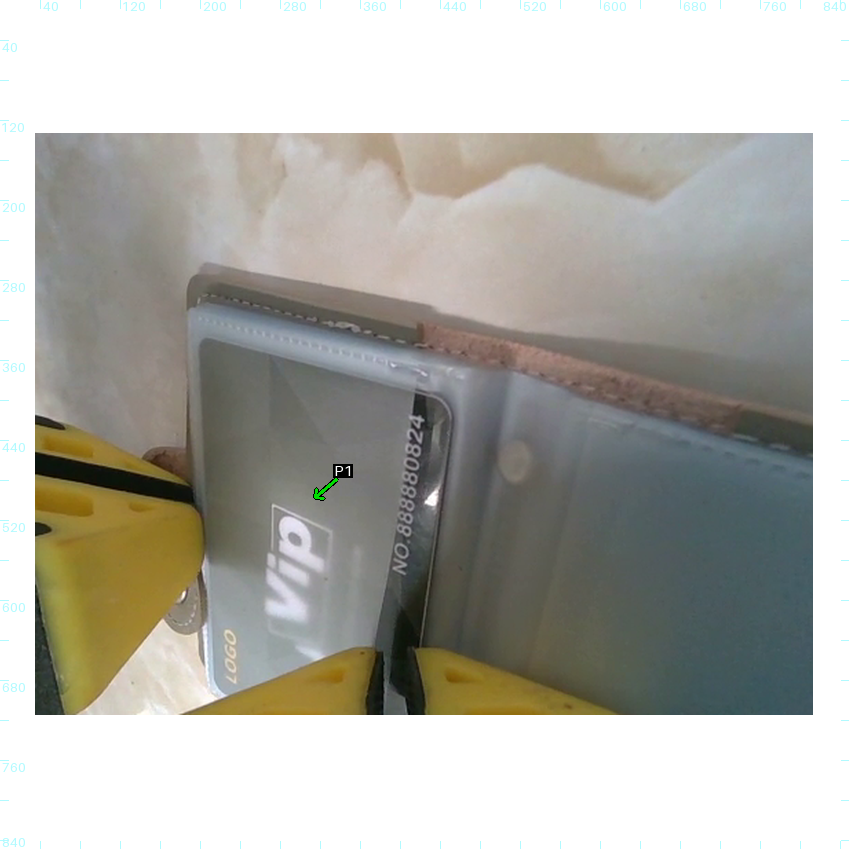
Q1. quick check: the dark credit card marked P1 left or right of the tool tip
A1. Left, as far as I can tell.

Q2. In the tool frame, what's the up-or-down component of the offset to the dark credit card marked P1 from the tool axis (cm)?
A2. Jog 2.7 cm up.

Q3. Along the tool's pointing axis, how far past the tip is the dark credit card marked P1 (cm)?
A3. Still 1.4 cm.

